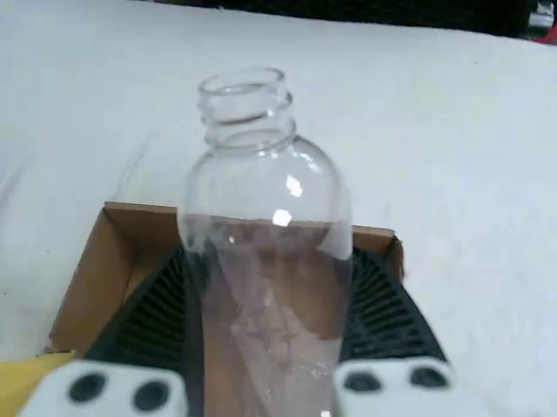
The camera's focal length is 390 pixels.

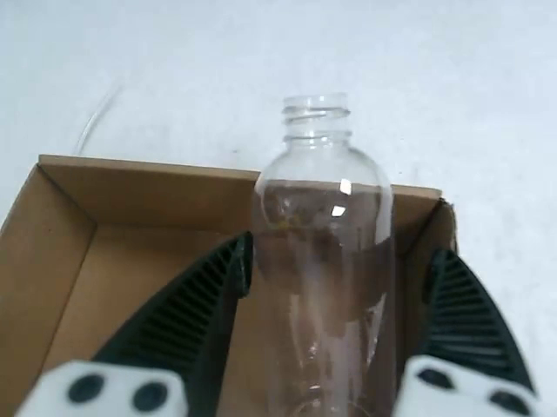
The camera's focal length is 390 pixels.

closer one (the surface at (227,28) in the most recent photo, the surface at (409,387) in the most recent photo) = surface at (409,387) in the most recent photo
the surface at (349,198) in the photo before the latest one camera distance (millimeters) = 273
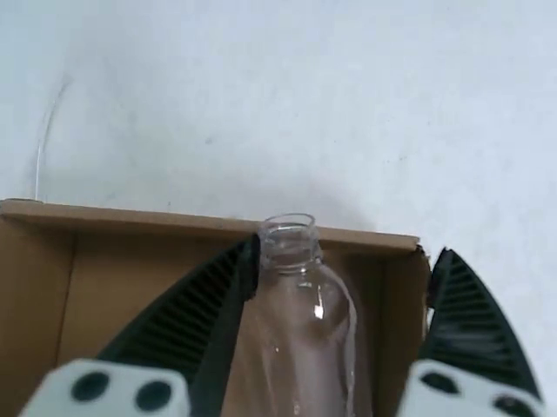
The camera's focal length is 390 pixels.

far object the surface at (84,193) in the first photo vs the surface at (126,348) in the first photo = surface at (84,193) in the first photo
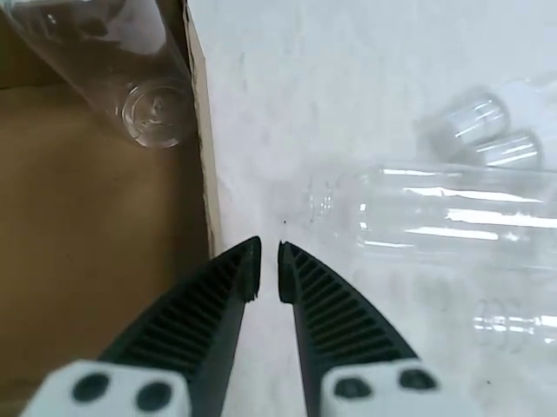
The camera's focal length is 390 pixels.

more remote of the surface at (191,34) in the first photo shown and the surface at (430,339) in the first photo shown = surface at (191,34) in the first photo shown
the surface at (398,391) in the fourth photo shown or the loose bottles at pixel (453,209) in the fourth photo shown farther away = loose bottles at pixel (453,209) in the fourth photo shown
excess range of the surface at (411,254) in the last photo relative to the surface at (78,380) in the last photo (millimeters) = 110
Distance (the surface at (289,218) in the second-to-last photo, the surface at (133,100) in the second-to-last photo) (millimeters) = 106
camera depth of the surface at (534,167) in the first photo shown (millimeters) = 275
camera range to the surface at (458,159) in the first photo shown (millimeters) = 284
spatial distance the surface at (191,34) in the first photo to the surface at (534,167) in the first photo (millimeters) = 321
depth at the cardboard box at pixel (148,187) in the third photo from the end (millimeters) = 164
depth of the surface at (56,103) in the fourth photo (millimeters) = 210
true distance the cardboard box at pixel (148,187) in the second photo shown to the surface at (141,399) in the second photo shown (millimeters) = 107
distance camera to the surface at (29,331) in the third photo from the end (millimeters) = 161
